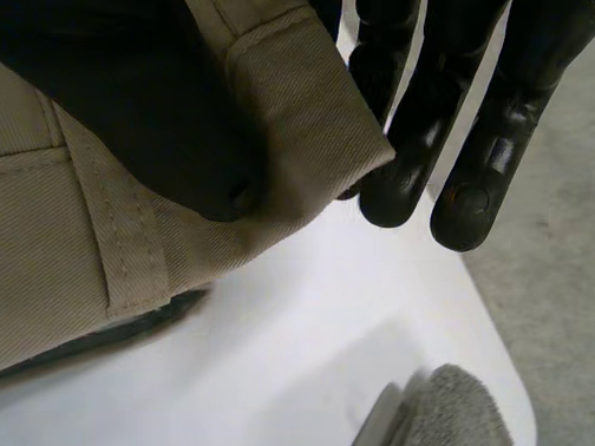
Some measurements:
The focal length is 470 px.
Answer this for the image: the spot at pixel (329,266) closer to the camera than the spot at pixel (414,307)? Answer yes or no.
Answer: yes
Depth estimate for the spot at pixel (378,339), please. Reply in plain English.
Answer: Roughly 33.8 cm from the viewpoint.
If I drew a straight line from the spot at pixel (546,379) to the spot at pixel (329,266), how long would it be? Reply in plain English.
Answer: About 44.1 cm.
Would the spot at pixel (54,413) be more than 10 cm from the camera in this shot? Answer yes or no.
Answer: yes
